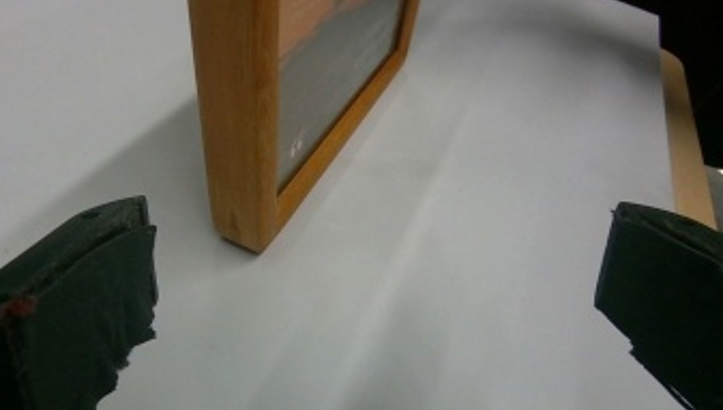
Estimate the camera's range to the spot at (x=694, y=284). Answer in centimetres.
about 7.4 cm
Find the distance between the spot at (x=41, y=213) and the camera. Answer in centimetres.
about 16.0 cm
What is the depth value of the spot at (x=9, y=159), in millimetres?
about 173 mm
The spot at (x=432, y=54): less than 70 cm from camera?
yes
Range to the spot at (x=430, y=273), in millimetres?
about 183 mm
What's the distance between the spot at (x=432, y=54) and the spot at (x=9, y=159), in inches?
about 9.4 in
